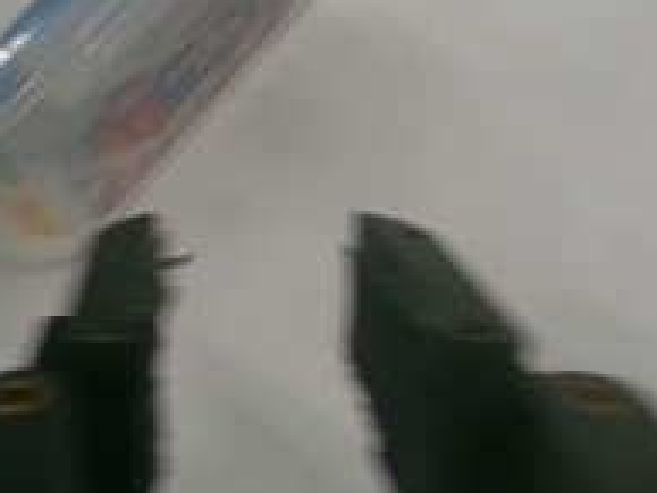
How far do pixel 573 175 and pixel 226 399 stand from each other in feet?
0.30

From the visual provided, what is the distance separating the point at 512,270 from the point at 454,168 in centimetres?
2.7

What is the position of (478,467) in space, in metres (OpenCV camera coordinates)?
(0.015, 0.023, 0.080)

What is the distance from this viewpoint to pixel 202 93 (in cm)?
17.4

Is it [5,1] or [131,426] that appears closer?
[131,426]

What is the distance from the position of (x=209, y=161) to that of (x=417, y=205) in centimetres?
5.0

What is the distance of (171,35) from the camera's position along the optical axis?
146 mm

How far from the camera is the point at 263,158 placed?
0.18 meters

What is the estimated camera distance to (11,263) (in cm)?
16.7

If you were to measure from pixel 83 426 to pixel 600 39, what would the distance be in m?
0.17

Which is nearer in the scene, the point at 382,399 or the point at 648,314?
the point at 382,399

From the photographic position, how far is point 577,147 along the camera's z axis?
0.589 feet

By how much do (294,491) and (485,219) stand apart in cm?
7.2

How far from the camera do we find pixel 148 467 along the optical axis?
0.261ft

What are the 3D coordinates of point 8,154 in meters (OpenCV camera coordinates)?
(-0.061, -0.017, 0.132)

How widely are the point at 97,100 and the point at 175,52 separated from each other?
0.02 metres

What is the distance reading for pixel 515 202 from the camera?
0.17 m

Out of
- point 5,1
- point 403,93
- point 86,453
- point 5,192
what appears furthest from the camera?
point 403,93

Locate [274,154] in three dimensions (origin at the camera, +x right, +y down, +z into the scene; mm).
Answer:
(-14, -22, 180)

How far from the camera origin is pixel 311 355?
158 mm

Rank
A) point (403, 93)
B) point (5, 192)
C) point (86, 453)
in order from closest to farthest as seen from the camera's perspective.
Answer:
1. point (86, 453)
2. point (5, 192)
3. point (403, 93)

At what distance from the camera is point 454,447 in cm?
7.9

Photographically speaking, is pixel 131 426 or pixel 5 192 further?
pixel 5 192
